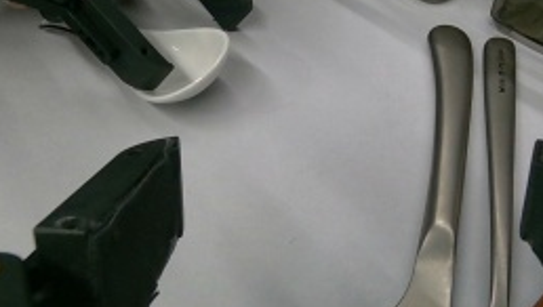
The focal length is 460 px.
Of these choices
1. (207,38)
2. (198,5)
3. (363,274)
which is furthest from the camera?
(198,5)

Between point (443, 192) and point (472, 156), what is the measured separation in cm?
2.2

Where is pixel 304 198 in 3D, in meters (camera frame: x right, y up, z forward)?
(0.012, -0.016, 0.161)

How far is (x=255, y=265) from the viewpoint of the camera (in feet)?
0.484

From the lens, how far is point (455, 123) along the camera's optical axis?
16.7cm

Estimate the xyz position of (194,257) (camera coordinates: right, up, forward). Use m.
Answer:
(-0.025, -0.034, 0.153)

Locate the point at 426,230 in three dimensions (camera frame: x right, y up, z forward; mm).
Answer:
(49, -24, 144)

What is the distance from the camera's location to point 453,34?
0.196 metres

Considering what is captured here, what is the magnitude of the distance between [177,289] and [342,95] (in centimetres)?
9.8

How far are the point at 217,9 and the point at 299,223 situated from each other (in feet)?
0.402

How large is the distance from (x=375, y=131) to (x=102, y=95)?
0.124 metres

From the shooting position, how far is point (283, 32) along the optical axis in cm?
22.2

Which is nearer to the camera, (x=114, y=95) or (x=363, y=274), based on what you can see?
(x=363, y=274)

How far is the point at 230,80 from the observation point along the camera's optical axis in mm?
205

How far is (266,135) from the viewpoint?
182 millimetres

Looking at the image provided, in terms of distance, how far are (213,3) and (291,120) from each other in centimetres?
8.1

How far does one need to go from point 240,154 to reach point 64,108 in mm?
90

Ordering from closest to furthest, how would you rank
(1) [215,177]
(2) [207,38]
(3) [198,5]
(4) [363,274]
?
(4) [363,274] < (1) [215,177] < (2) [207,38] < (3) [198,5]

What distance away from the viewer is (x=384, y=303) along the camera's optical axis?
133 mm

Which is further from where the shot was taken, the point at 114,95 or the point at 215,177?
the point at 114,95

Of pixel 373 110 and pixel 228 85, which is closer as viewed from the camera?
pixel 373 110

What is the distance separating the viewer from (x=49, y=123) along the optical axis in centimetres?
20.6

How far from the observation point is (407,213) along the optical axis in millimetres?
150
